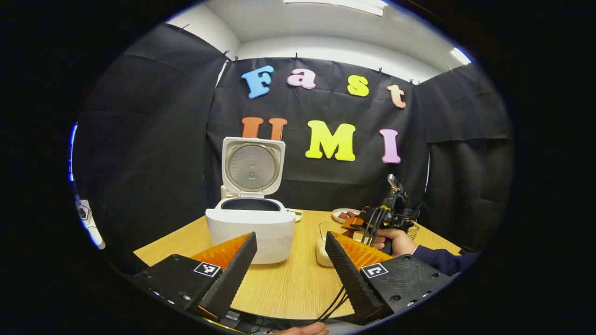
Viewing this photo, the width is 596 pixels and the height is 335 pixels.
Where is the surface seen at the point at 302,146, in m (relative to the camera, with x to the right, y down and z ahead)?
(0.031, -0.175, 0.959)

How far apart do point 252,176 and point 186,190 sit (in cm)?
59.4

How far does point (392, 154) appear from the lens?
893 mm

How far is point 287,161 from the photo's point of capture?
3.126 ft

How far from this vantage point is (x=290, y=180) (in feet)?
3.110

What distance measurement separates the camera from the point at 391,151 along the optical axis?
2.930 feet

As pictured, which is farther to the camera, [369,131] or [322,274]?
[369,131]

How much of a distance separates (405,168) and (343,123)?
605 mm

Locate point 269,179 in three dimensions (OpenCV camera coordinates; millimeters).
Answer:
(-108, 44, 569)

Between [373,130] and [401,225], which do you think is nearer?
[401,225]

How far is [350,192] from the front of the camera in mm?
942

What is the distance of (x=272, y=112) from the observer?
957 mm

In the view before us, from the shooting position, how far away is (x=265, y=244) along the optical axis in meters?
0.296

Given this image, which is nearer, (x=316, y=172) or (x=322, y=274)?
(x=322, y=274)

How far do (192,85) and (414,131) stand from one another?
5.474ft

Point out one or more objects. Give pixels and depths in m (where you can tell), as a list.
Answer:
- rice cooker (252, 228): 0.279 m
- table (288, 289)

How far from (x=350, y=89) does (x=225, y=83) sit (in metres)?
0.982

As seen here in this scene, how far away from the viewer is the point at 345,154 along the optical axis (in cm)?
94.2
